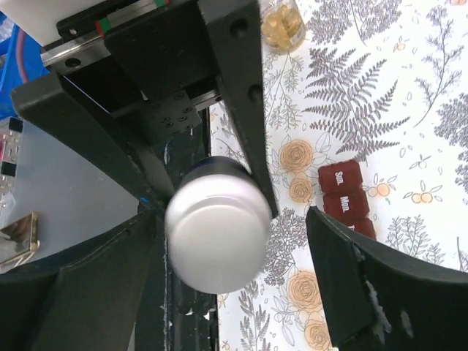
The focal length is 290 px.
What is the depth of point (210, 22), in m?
0.104
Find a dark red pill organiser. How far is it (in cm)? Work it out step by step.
Position in the image: (340, 179)
Opposite edges: (324, 208), (366, 198)
Size in the image = √((366 − 324)² + (208 − 198)²) = 43 px
Physical size ≈ 3.9 cm
Depth = focal length × physical size / size in the image = 290 × 3.9 / 43 = 26.3 cm
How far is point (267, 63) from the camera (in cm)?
37.8
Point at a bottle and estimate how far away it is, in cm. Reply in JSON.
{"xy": [283, 27], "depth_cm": 32.8}
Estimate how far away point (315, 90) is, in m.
0.338
